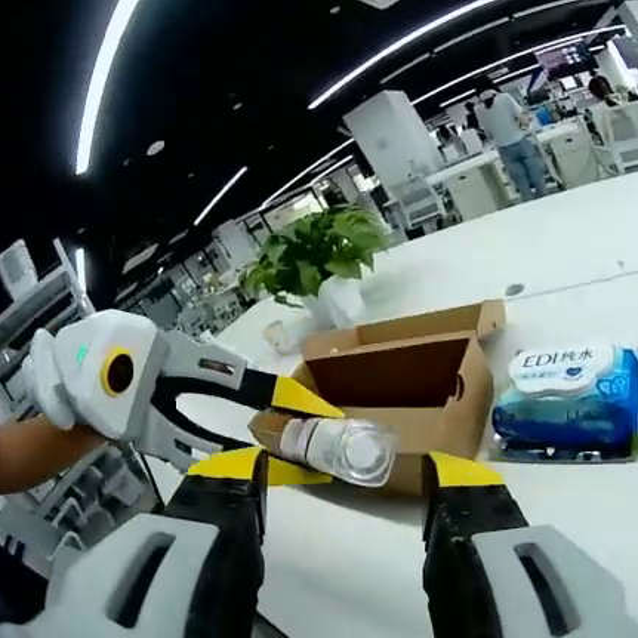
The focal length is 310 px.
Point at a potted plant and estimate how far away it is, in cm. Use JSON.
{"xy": [311, 261], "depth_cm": 73.1}
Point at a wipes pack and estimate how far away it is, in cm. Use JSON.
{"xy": [572, 400], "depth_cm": 20.5}
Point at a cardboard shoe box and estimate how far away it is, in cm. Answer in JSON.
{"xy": [413, 375], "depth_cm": 39.1}
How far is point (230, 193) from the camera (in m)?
5.226
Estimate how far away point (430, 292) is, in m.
0.707
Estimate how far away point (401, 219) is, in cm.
362.6
